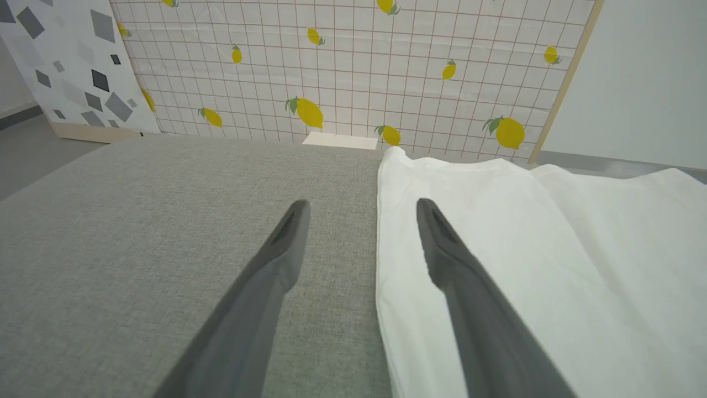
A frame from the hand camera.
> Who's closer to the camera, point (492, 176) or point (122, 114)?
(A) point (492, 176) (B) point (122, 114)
A
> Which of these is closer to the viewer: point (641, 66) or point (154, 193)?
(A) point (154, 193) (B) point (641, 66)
A
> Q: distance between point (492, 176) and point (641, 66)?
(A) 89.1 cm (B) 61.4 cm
A
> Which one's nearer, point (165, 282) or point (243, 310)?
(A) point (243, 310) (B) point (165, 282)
A
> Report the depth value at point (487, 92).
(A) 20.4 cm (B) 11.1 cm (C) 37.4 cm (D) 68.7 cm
D
